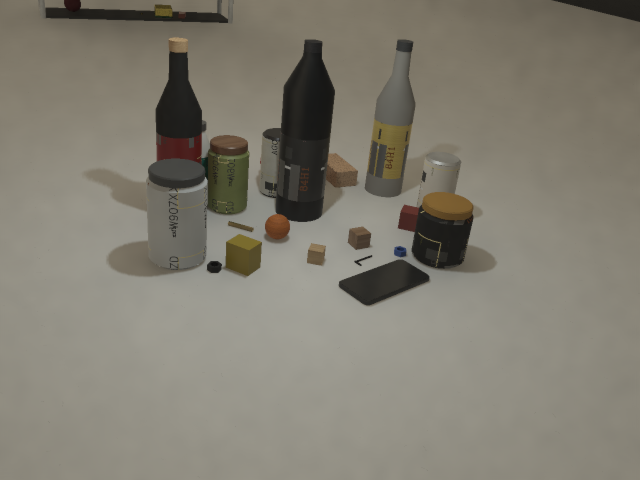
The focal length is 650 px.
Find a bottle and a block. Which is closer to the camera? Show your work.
Bottle: at (392, 128), depth ~ 123.7 cm
Block: at (316, 254), depth ~ 102.8 cm
Compare the depths: 102.8 < 123.7
Answer: block
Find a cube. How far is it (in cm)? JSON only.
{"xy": [408, 218], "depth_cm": 116.8}
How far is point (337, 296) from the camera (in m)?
0.960
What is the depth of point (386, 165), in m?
1.273
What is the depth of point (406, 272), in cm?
102.6
